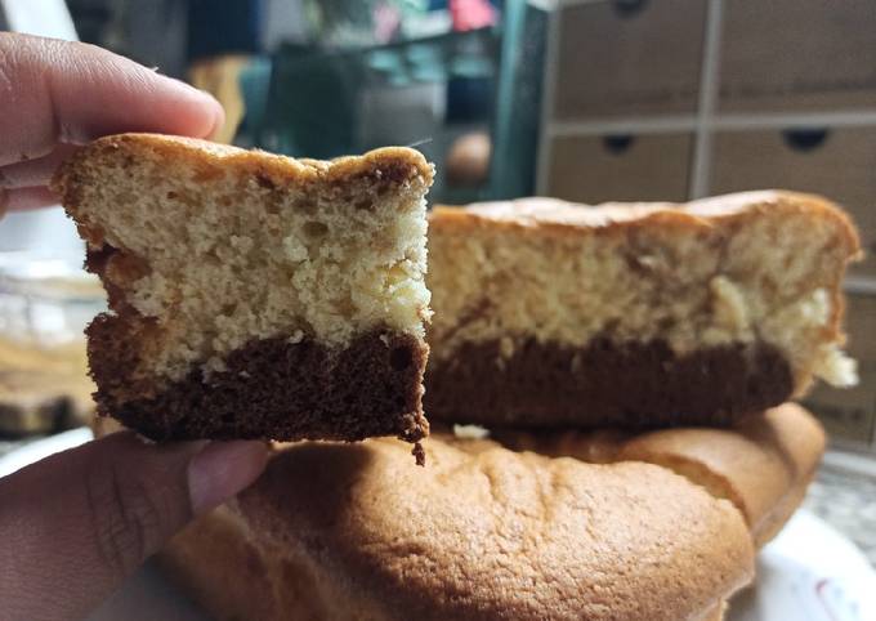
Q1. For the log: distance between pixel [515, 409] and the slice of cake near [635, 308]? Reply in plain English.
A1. distance from pixel [515, 409] to the slice of cake near [635, 308] is roughly 1.2 inches

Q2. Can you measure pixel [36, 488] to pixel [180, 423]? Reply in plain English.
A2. The vector from pixel [36, 488] to pixel [180, 423] has a length of 0.9 inches.

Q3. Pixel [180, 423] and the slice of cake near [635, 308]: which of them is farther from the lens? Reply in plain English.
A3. Of pixel [180, 423] and the slice of cake near [635, 308], the one farther from the camera is the slice of cake near [635, 308].

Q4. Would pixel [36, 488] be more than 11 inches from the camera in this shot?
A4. no

